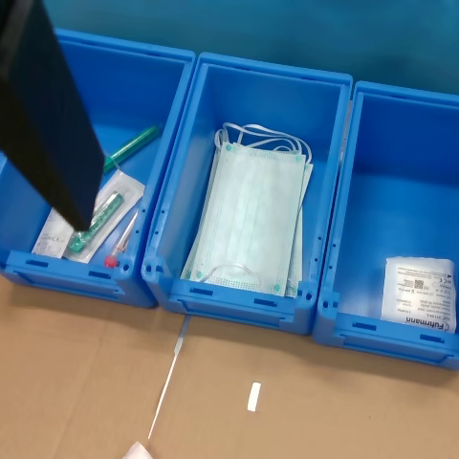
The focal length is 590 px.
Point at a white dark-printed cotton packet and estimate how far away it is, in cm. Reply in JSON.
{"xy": [416, 290], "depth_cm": 57.4}
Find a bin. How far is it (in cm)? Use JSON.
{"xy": [420, 221], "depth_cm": 63.9}
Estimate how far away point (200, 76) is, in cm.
58.3
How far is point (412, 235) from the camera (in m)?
0.63
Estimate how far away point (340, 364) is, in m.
0.57
